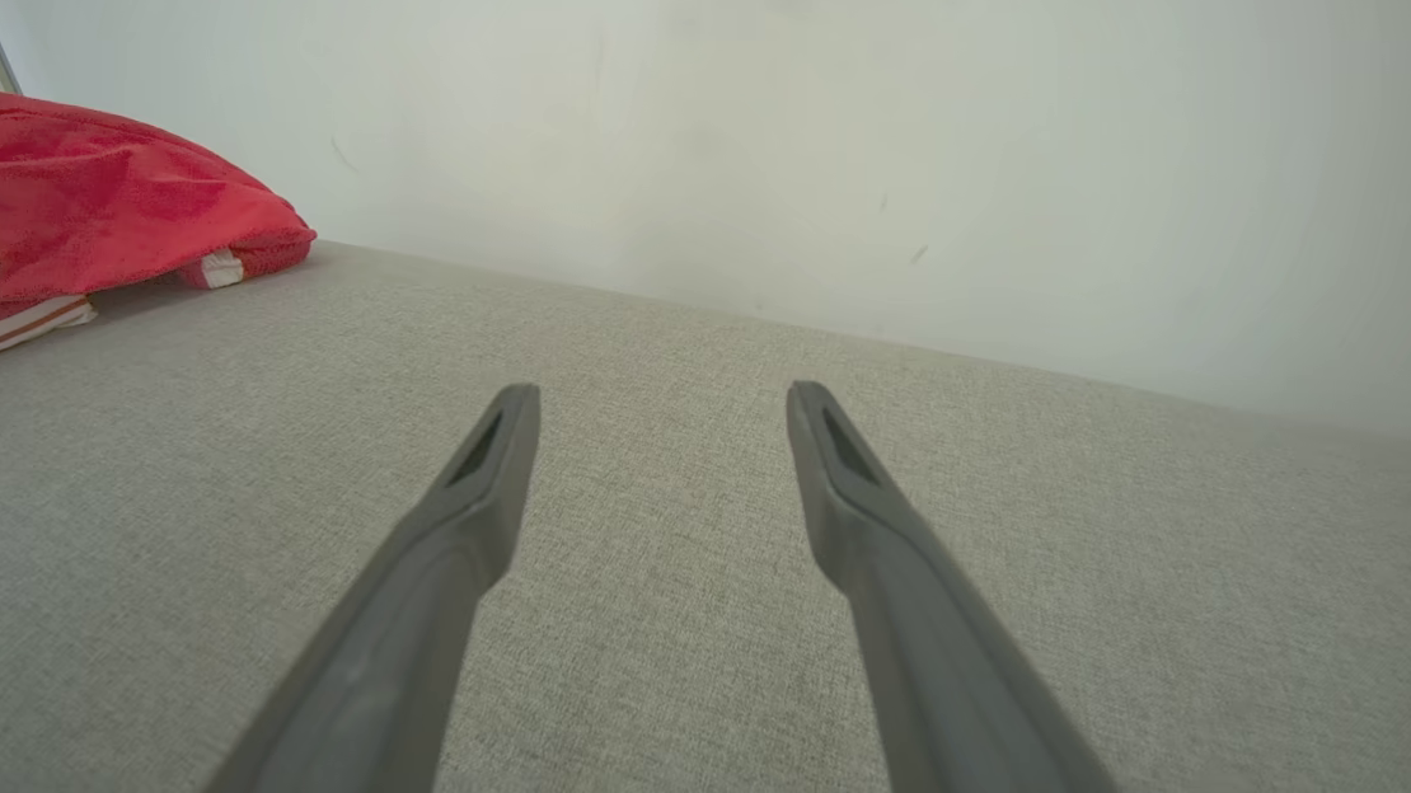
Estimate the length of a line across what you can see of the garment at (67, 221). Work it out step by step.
Physical span: about 12.3 cm
Edges: (31, 98), (95, 317)
Span in pixels = sqrt((95 - 31)^2 + (317 - 98)^2) = 228 px
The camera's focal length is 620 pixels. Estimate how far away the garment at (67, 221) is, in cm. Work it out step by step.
Depth = focal length * physical span / span in pixels = 620 * 12.3 / 228 = 33.4 cm
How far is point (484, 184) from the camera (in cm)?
55.2
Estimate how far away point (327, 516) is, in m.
0.21
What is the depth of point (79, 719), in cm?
15.2
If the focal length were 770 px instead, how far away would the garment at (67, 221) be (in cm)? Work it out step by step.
Depth = focal length * physical span / span in pixels = 770 * 12.3 / 228 = 41.5 cm
